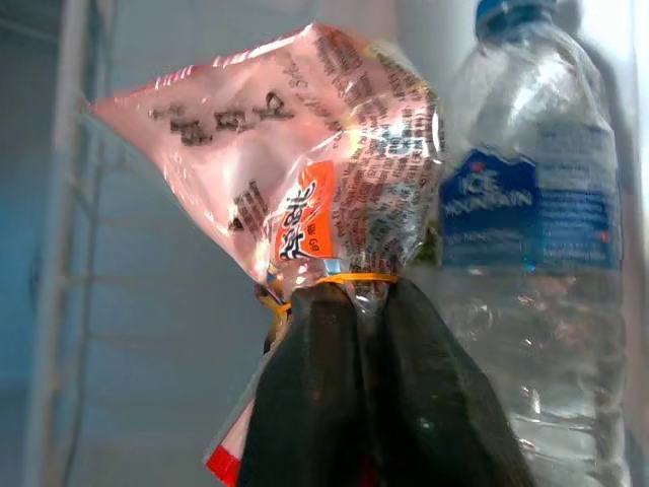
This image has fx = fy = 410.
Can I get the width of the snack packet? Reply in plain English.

Something like 7 centimetres.

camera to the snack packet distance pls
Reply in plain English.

About 11 centimetres.

